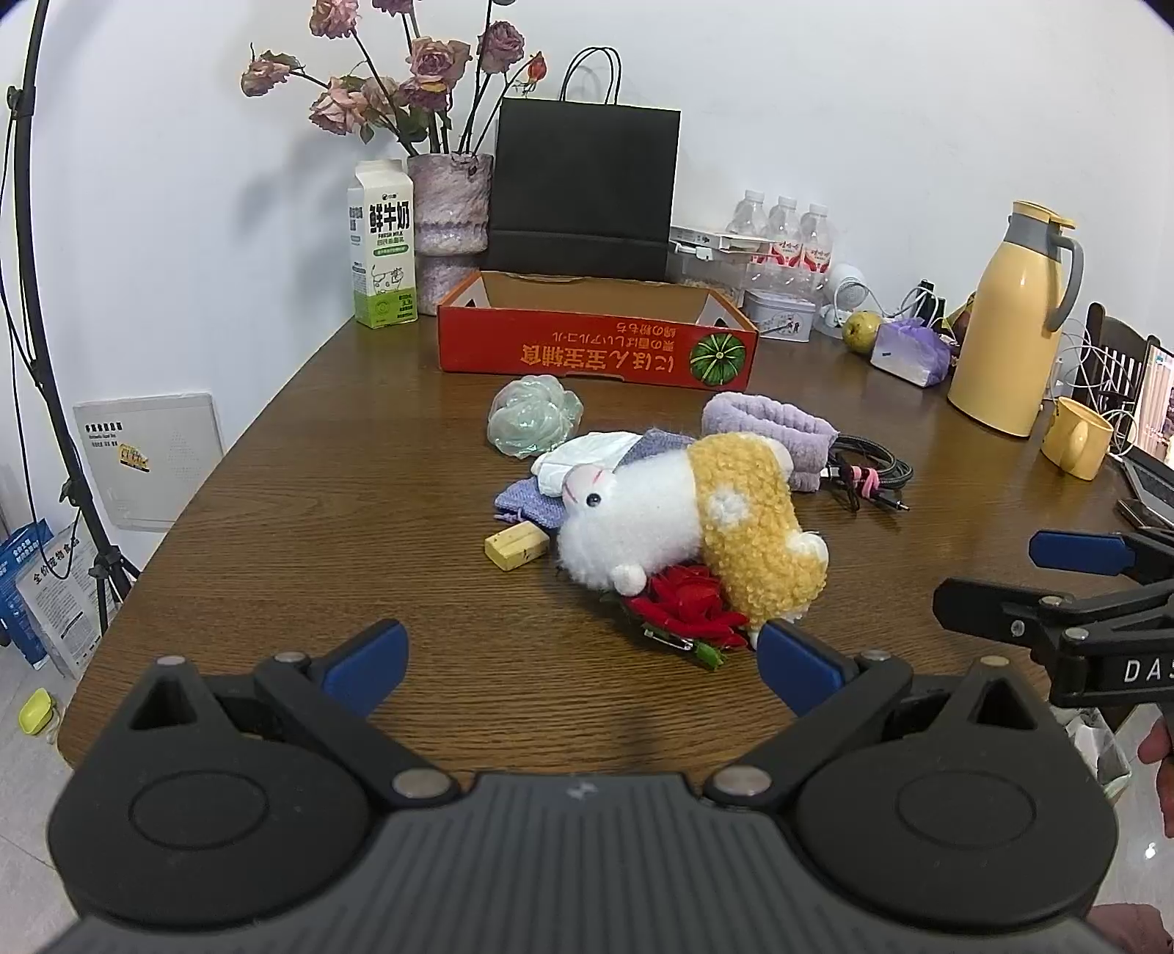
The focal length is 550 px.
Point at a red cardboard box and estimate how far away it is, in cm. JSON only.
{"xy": [646, 332], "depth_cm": 52.5}
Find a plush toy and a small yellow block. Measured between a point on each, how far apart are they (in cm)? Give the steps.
Plush toy: at (715, 498), depth: about 24.5 cm
Small yellow block: at (519, 544), depth: about 30.2 cm
Difference in the image plane: about 9.9 cm
Depth difference = 30.2 - 24.5 = 5.7 cm
Total distance = sqrt(difference in the image plane^2 + depth difference^2) = sqrt(9.9^2 + 5.7^2) = 11.4 cm
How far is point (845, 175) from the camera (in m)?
0.770
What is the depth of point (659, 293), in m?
0.717
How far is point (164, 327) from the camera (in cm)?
77.6
